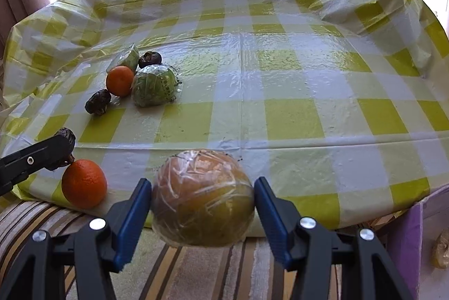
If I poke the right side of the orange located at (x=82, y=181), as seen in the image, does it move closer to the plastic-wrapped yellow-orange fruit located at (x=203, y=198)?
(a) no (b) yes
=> a
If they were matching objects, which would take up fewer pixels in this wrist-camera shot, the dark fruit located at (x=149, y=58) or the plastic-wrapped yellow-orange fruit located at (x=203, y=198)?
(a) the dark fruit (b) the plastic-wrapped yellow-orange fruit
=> a
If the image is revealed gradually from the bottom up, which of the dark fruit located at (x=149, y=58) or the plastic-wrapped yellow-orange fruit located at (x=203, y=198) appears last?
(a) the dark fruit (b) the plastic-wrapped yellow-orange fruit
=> a
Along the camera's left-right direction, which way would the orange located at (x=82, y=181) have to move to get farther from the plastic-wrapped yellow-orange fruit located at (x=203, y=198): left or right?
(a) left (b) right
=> a
